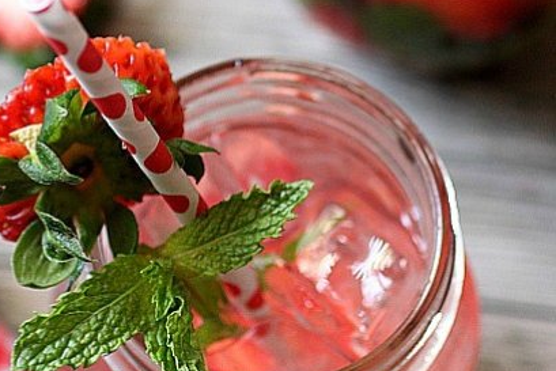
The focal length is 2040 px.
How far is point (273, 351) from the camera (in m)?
0.417
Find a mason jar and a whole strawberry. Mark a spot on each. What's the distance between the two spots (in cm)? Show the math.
Mason jar: pixel (290, 354), depth ≈ 41.7 cm
Whole strawberry: pixel (68, 159), depth ≈ 37.0 cm
Difference in the image plane ≈ 5.6 cm
Depth difference = 41.7 − 37.0 = 4.7 cm
Straight-line distance = √(difference in the image plane² + depth difference²) = √(5.6² + 4.7²) = 7.3 cm
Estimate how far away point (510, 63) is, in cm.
52.7
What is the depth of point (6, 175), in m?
0.365
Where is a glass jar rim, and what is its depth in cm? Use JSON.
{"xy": [438, 269], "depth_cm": 39.0}
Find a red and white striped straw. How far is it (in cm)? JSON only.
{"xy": [127, 121], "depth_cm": 34.7}
